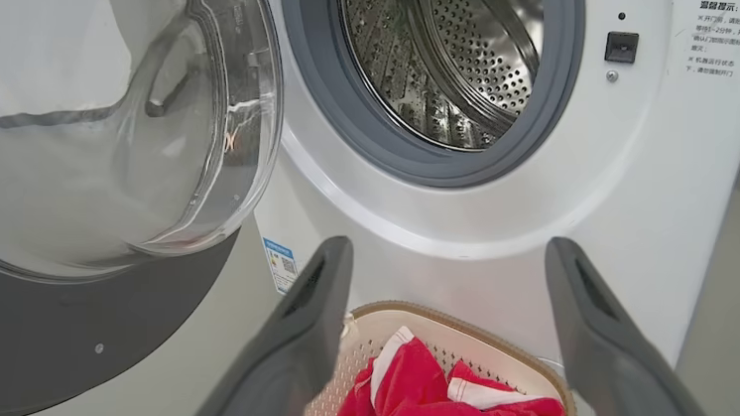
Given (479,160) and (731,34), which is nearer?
(731,34)

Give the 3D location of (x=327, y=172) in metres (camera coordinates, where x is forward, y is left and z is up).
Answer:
(0.662, 0.056, 0.047)

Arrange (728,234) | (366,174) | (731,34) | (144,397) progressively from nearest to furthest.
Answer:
1. (731,34)
2. (366,174)
3. (144,397)
4. (728,234)

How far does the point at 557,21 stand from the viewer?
1.252 ft

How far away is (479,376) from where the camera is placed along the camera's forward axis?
0.575m

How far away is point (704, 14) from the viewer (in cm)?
30.0

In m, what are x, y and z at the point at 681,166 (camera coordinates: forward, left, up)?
(0.350, -0.242, 0.033)

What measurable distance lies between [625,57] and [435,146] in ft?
0.921

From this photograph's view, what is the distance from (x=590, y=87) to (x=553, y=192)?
0.354 ft

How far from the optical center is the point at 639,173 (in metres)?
0.374

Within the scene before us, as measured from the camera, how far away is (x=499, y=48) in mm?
813

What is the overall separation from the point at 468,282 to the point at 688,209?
257mm

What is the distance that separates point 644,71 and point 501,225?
0.704ft

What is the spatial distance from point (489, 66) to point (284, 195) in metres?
0.418

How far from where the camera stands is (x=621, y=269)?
1.384ft

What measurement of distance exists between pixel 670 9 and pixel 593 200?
16.5 cm

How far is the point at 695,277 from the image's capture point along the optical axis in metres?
0.380

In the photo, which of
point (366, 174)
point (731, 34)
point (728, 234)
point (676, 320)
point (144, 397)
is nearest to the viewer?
point (731, 34)

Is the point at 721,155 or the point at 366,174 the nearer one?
the point at 721,155

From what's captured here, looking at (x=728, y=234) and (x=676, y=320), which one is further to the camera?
(x=728, y=234)

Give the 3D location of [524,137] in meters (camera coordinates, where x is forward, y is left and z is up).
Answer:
(0.447, -0.145, 0.067)

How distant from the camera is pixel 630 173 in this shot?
1.240 feet

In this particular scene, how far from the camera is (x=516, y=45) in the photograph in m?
0.798
